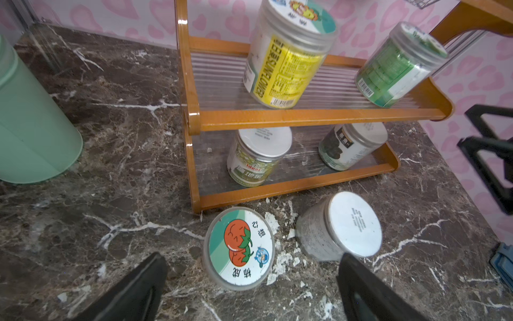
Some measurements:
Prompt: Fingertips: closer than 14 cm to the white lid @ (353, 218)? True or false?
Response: False

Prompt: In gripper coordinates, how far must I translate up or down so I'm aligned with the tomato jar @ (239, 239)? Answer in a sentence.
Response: The TCP, moving up or down in the gripper's own frame to center on the tomato jar @ (239, 239), needs to go 8.2 cm down.

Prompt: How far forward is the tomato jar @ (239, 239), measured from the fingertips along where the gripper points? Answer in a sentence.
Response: For the fingertips to be even with the tomato jar @ (239, 239), the arm must advance 8.5 cm.

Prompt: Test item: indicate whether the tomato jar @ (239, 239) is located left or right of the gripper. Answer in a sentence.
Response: In this image, the tomato jar @ (239, 239) sits on the gripper's left.

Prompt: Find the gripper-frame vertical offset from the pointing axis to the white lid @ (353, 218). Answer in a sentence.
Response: The up/down offset of the white lid @ (353, 218) from the tool axis, in the gripper's frame, is 9.2 cm down.

